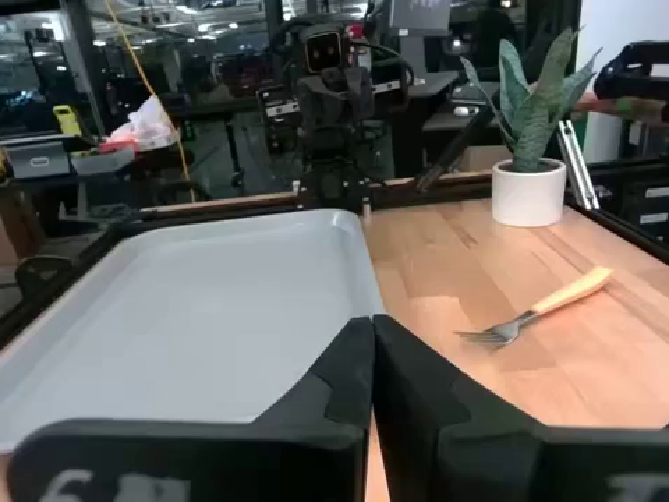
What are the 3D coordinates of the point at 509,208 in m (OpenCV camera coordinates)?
(0.244, -0.059, 0.632)

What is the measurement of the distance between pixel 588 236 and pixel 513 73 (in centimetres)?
23.7

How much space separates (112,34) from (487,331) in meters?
3.711

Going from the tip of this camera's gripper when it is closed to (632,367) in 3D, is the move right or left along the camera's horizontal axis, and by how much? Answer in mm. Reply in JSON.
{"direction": "right", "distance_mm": 221}

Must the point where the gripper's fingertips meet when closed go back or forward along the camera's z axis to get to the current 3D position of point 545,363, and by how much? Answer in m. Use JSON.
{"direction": "forward", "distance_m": 0.253}

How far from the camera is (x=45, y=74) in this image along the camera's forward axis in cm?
321.1

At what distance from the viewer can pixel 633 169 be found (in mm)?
738

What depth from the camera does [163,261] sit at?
63.2cm

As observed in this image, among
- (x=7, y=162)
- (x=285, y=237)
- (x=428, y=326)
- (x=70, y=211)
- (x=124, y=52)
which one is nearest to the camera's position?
(x=428, y=326)

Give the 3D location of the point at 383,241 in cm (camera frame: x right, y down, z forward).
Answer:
(6.8, -1.2, 62.4)

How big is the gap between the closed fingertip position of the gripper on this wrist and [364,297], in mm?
344

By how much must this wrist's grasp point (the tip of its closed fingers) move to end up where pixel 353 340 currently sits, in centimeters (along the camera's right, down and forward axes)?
(-0.5, -0.3, -2.3)

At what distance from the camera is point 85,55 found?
10.638 ft

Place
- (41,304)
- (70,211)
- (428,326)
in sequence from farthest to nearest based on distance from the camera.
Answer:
(70,211) → (41,304) → (428,326)

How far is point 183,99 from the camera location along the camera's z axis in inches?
131.21

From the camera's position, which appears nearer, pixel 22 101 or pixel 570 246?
pixel 570 246

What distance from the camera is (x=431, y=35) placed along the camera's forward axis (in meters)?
1.190

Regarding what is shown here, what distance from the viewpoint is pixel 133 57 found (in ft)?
10.762

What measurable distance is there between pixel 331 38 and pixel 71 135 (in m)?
1.833

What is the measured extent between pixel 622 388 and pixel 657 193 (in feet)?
1.803

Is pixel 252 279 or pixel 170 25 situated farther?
pixel 170 25

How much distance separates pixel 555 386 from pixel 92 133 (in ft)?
8.454

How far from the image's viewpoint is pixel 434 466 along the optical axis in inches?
2.37

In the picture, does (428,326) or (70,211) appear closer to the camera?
(428,326)

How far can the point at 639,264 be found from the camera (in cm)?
50.4

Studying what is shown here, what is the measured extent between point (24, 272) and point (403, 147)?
878 millimetres

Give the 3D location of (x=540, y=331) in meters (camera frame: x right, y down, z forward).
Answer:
(0.184, 0.072, 0.404)
